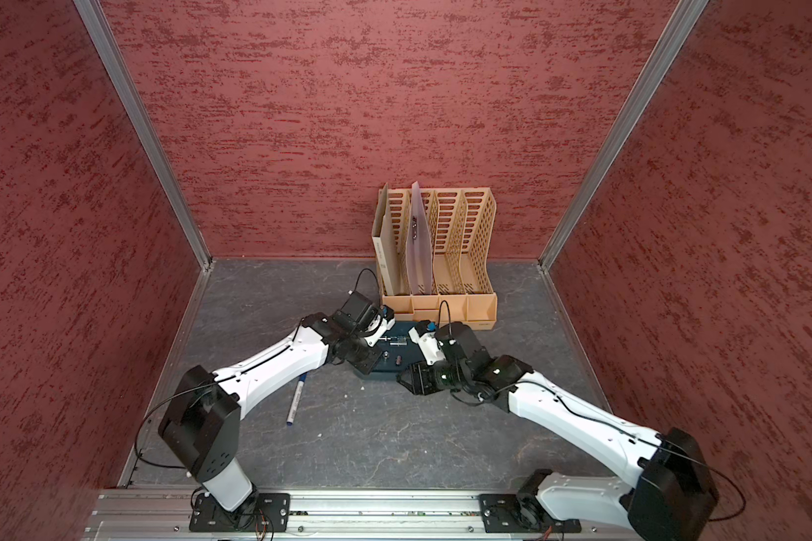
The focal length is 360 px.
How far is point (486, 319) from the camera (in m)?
1.064
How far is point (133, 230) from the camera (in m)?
0.885
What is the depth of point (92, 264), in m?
0.746
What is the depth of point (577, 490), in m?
0.571
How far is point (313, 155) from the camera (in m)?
0.967
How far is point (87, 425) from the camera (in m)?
0.732
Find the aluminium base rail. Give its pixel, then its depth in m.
(310, 512), 0.764 m
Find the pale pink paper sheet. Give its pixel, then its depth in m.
(418, 242), 1.171 m
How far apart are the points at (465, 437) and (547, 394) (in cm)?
38.8
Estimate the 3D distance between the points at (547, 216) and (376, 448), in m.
0.875
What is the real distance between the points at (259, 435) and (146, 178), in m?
0.721
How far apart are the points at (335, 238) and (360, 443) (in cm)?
64.6
